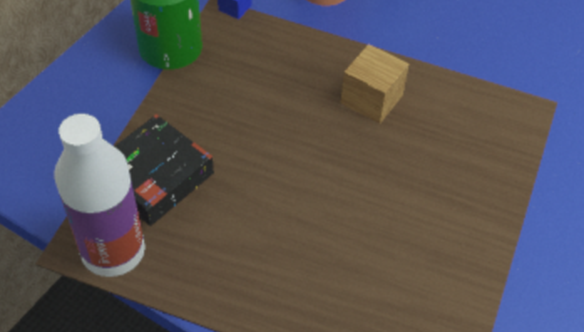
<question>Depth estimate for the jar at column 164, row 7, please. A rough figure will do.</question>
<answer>The depth is 86cm.</answer>
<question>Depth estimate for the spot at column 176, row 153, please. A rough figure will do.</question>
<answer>The depth is 83cm.</answer>
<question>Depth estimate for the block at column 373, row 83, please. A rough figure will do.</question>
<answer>The depth is 87cm.</answer>
